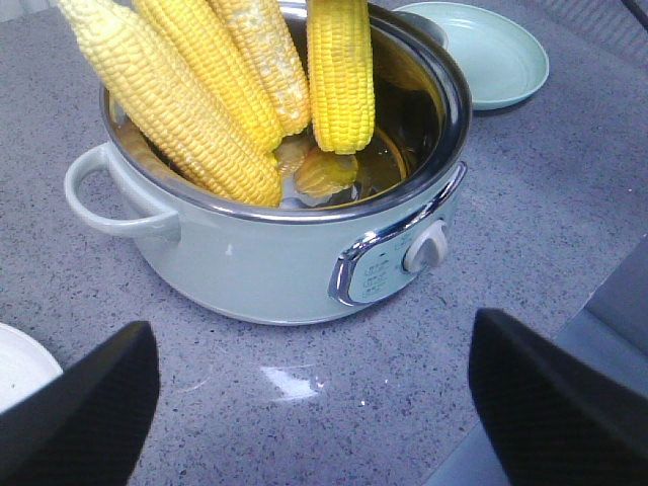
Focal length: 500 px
- Would a small move of the gripper to the camera's left take it farther from the corn?
- No.
- To separate the corn from the gripper, is it good advice to move the corn toward the camera image's left?
- Yes.
